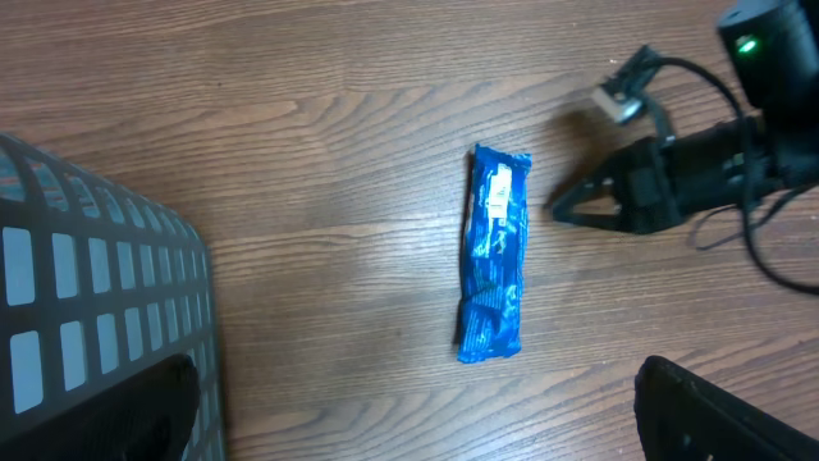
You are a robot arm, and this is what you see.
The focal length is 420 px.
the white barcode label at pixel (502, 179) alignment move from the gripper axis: 3.2 in right / 2.0 in down
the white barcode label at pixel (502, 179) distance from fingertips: 11.9 in
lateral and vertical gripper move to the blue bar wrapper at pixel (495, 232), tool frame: 2.9 in right / 3.6 in down
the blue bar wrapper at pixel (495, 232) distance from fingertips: 11.2 in
